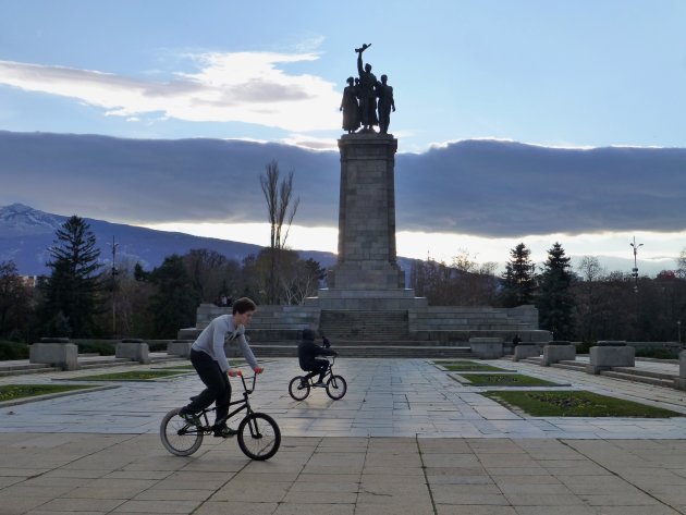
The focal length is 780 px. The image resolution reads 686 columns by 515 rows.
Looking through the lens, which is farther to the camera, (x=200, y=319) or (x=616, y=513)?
(x=200, y=319)

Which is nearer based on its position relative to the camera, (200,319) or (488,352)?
(488,352)

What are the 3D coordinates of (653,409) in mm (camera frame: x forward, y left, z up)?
(13688, -5487, -2691)

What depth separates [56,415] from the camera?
13.0m

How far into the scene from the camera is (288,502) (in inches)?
275

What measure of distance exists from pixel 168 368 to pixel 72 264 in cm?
5056

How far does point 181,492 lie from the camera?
7383 millimetres

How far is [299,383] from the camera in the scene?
15.9 m

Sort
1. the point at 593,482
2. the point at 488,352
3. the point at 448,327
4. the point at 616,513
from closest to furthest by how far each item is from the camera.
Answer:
the point at 616,513 < the point at 593,482 < the point at 488,352 < the point at 448,327

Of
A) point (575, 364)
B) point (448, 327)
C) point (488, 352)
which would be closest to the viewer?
point (575, 364)

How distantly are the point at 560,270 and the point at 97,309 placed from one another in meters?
45.5

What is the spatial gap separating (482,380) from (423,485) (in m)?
13.7

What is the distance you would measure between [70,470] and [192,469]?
51.3 inches

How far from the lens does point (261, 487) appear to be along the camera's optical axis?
762 centimetres

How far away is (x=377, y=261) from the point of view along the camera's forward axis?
47.8m

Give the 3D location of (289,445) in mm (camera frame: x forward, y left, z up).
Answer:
(10109, 703, -2456)

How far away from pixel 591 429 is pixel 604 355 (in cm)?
1301

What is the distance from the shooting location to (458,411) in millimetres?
14023

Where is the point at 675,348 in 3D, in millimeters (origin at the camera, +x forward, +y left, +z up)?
(45656, -19586, -5385)

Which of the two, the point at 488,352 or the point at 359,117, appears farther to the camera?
the point at 359,117

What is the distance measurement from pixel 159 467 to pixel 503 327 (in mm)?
36745

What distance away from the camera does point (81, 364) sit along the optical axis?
27266mm

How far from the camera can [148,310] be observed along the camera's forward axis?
79.0 metres
